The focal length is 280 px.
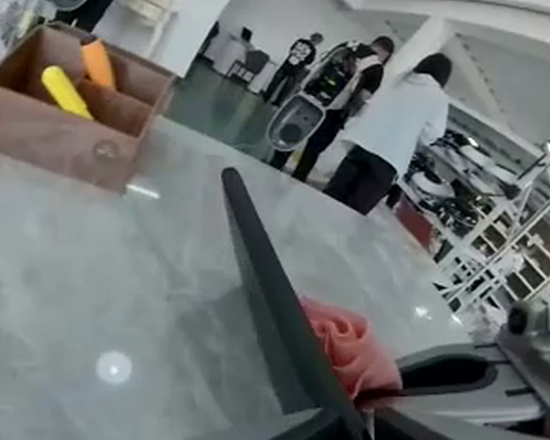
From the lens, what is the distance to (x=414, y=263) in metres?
0.771

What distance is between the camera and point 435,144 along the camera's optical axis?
7.308ft

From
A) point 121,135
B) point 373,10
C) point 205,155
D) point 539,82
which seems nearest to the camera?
point 121,135

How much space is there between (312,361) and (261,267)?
0.054m

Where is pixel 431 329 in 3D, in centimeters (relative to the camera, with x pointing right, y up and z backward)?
(32.2, -22.8, -50.4)

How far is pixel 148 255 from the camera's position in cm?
30.2

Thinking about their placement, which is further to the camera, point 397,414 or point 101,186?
point 101,186

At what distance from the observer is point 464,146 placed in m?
2.030

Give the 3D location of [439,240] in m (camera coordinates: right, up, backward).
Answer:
(1.655, -0.177, -2.573)

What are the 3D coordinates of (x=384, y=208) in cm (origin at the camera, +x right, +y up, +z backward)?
(120.0, 15.0, -302.1)

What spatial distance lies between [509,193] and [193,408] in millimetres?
2110

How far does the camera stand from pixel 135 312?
9.54 inches

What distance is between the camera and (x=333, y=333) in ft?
0.422

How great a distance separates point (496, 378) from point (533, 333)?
0.037 m

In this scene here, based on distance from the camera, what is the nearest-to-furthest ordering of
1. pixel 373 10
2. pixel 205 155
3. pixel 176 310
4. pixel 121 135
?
pixel 176 310 → pixel 121 135 → pixel 205 155 → pixel 373 10

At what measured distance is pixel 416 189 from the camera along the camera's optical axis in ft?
7.411

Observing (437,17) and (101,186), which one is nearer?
(101,186)

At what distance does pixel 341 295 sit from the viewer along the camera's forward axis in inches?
16.91

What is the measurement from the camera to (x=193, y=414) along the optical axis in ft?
0.631

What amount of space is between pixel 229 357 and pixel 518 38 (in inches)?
121.22

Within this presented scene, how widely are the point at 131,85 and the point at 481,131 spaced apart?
2606 mm

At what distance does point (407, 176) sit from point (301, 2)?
4286 mm

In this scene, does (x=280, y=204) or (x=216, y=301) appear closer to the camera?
(x=216, y=301)
